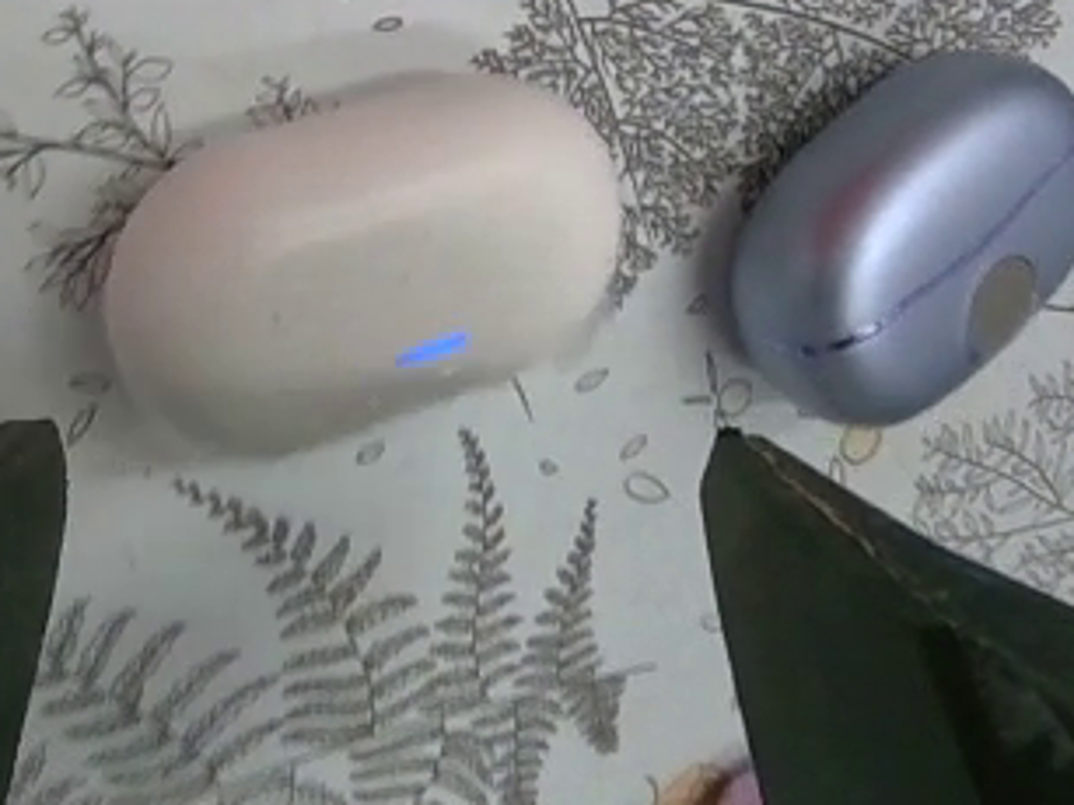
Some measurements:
The width across the white charging case works out to 0.037 m.
In camera coordinates, the white charging case has a depth of 0.157 m.
Tip to tip, the white charging case measures about 0.066 m.
